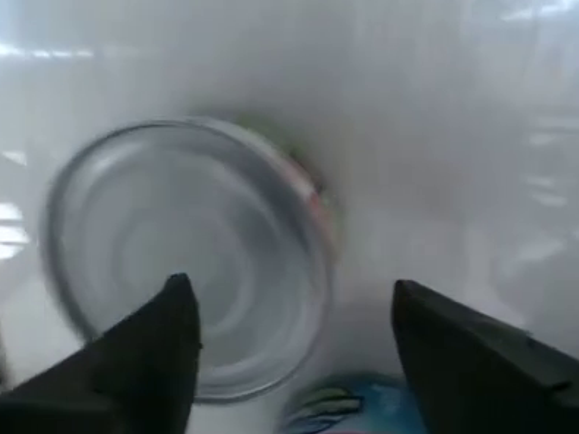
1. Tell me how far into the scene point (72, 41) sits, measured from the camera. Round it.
6 inches.
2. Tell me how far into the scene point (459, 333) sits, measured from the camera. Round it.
3 inches.
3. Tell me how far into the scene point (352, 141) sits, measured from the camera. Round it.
6 inches.
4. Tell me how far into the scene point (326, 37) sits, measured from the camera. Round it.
5 inches.
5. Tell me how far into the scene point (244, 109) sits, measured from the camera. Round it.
6 inches.
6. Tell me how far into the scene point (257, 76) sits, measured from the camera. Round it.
6 inches.
